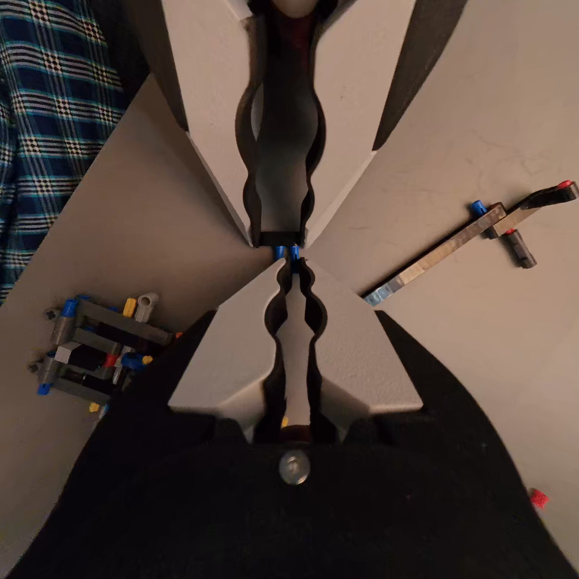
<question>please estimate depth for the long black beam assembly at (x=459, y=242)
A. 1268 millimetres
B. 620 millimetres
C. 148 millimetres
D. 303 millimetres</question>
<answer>C</answer>
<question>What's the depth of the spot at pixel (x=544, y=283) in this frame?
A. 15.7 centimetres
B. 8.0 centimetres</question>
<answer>A</answer>
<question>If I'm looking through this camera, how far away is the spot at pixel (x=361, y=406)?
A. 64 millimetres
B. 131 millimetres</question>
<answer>A</answer>
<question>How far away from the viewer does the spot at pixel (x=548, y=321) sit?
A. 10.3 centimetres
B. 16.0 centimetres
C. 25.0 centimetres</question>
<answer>B</answer>
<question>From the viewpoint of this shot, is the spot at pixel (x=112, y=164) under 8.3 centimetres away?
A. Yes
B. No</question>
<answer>B</answer>
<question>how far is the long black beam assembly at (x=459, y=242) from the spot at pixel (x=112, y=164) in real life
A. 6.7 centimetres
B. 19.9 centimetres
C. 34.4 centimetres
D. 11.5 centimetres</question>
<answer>B</answer>
